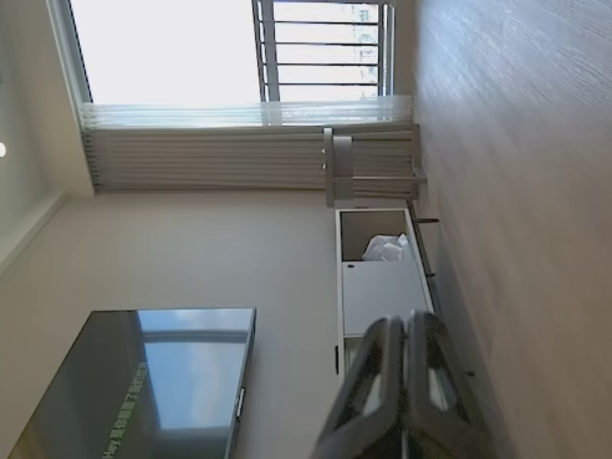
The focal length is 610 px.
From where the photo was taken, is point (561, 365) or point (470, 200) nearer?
point (561, 365)

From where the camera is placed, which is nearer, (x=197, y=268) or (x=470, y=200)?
(x=470, y=200)

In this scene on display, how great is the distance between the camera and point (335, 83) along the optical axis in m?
3.681

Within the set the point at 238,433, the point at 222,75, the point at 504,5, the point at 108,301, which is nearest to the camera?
the point at 504,5

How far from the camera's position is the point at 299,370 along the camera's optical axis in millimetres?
2373

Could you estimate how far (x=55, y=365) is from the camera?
2.566m

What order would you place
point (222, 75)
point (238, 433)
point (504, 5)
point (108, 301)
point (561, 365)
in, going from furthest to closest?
point (222, 75) > point (108, 301) > point (238, 433) > point (504, 5) > point (561, 365)

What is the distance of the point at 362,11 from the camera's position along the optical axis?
347.7cm

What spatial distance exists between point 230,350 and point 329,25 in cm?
202.4

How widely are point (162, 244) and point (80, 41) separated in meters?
1.309

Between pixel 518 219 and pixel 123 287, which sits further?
pixel 123 287

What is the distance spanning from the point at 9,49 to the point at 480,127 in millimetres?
2665

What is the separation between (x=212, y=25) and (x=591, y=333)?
301.0cm

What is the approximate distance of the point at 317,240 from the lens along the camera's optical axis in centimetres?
316.3

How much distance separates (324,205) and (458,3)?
1532 millimetres

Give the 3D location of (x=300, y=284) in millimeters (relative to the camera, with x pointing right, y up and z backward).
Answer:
(-18, -253, -2866)

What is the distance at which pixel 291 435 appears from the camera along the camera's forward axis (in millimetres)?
2092

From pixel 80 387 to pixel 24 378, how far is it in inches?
13.72

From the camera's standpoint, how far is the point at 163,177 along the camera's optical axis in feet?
12.256

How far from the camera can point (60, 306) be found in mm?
2917

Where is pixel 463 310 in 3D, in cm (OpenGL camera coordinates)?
(60.1, -31.0, -228.1)

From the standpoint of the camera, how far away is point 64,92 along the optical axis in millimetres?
3563

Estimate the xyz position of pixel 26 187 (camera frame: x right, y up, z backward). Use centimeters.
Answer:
(-152.7, 23.5, -366.1)
